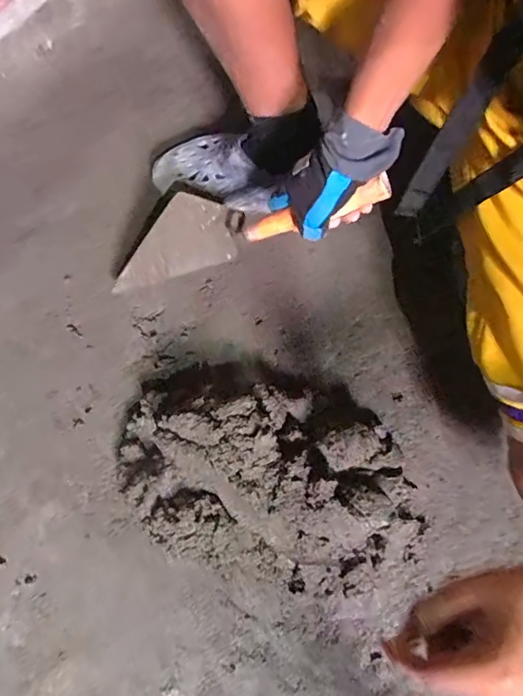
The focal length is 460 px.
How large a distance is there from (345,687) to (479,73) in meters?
0.612

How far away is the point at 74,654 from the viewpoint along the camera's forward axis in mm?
501

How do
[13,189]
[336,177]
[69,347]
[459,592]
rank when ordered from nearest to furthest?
[459,592] < [336,177] < [69,347] < [13,189]

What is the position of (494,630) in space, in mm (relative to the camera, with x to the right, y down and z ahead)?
(148, 180, 290)

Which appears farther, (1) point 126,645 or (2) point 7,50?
(2) point 7,50

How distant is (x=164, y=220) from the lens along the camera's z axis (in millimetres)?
537

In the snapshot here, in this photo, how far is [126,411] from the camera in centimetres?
58.3

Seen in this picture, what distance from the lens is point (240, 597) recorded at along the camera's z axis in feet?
1.616

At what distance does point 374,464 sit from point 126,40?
75.3 cm

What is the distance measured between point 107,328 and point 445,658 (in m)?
0.510

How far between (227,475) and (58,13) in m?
0.783

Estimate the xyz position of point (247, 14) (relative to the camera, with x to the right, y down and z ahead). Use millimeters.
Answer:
(-13, -319, 436)

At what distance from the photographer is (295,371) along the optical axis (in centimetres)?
59.8

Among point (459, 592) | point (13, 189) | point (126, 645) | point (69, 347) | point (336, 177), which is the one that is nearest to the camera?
point (459, 592)

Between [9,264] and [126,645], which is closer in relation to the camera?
[126,645]

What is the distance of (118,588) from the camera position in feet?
1.717

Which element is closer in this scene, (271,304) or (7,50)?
(271,304)

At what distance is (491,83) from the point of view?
0.343 metres

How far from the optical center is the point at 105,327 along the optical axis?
2.012 ft

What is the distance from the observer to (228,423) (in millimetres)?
496

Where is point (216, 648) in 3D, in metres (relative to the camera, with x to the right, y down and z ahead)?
(-0.052, 0.342, 0.519)

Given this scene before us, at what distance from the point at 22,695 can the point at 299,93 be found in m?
0.723

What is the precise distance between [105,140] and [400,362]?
550 millimetres
